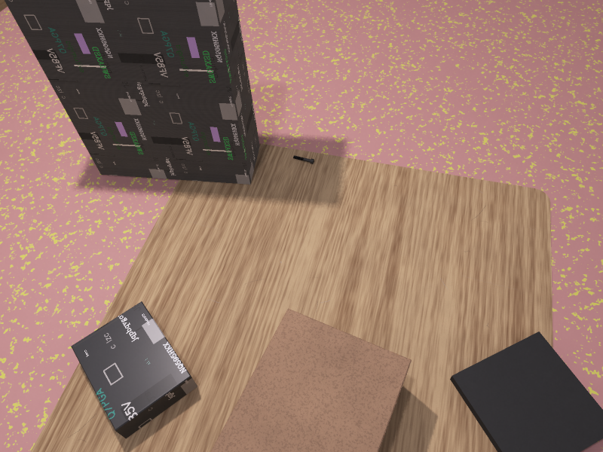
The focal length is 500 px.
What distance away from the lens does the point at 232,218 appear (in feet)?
1.794

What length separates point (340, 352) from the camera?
0.388m

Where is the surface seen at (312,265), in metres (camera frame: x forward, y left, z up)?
(0.506, -0.011, -0.040)

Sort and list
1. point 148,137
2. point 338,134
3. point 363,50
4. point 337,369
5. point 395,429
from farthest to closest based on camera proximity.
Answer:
point 363,50 > point 338,134 > point 148,137 > point 395,429 > point 337,369

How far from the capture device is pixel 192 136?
522 mm

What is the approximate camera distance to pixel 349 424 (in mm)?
356

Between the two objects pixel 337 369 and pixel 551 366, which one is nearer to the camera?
pixel 337 369

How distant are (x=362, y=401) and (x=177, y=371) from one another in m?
0.159

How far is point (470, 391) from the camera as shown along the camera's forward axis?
0.416 m

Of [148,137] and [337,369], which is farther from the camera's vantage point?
[148,137]

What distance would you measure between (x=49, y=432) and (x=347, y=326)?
27.3 centimetres

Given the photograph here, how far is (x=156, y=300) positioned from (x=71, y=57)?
0.241 m

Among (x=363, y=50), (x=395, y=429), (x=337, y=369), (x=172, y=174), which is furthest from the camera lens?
(x=363, y=50)

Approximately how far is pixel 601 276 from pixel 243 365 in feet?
1.161

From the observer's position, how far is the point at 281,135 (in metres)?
0.621

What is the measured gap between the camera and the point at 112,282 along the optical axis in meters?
0.506

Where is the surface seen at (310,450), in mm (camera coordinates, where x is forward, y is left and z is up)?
(347, -6, -156)

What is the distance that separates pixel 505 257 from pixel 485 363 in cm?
12.2

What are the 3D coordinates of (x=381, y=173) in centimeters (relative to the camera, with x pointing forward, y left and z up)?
(57.5, -9.3, 6.0)

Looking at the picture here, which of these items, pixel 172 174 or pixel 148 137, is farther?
pixel 172 174

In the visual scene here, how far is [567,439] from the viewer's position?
1.281ft

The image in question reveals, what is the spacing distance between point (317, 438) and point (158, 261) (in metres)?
0.257

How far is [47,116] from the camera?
0.664 metres
